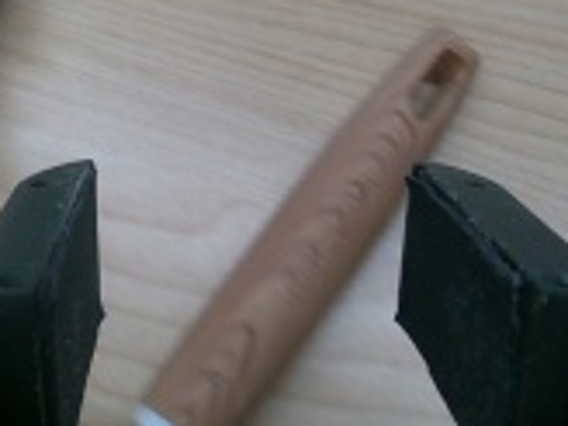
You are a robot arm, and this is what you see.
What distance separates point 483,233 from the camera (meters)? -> 0.085 meters
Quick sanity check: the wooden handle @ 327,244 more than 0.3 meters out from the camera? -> nope
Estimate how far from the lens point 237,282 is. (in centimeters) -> 17.1 centimeters
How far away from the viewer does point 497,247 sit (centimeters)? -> 8.2 centimeters
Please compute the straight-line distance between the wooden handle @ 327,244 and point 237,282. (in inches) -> 0.9 inches
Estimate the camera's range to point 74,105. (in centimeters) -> 20.2 centimeters
